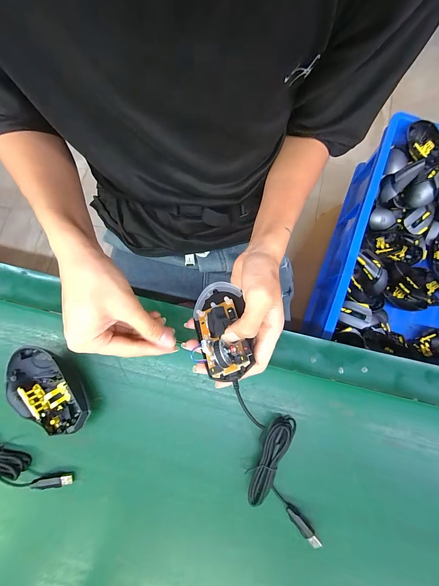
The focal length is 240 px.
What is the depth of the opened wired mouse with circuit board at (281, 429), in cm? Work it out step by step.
Endpoints: (217, 281), (310, 544)
Actual size ≈ 31.3 cm
Size in the image = sqrt((310 - 217)^2 + (544 - 281)^2) = 279 px
Distance from the camera = focal length * actual size / size in the image = 240 * 31.3 / 279 = 26.9 cm
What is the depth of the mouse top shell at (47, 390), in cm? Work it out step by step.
Endpoints: (47, 350), (48, 434)
Actual size ≈ 10.8 cm
Size in the image = sqrt((48 - 47)^2 + (434 - 350)^2) = 84 px
Distance from the camera = focal length * actual size / size in the image = 240 * 10.8 / 84 = 30.9 cm
